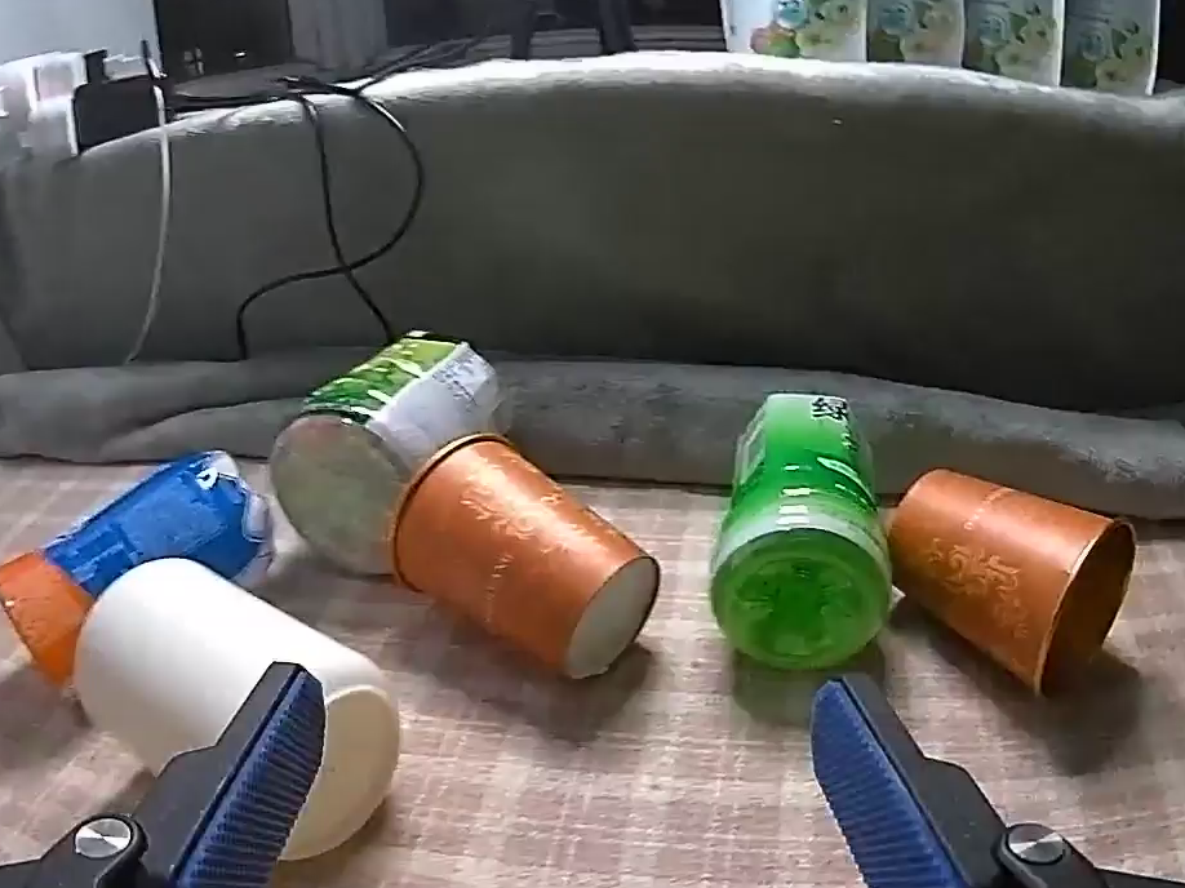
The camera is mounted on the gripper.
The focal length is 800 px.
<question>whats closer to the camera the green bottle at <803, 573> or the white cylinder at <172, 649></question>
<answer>white cylinder</answer>
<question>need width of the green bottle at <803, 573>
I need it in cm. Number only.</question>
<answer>5.6</answer>
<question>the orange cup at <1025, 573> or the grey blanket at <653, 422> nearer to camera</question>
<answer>orange cup</answer>
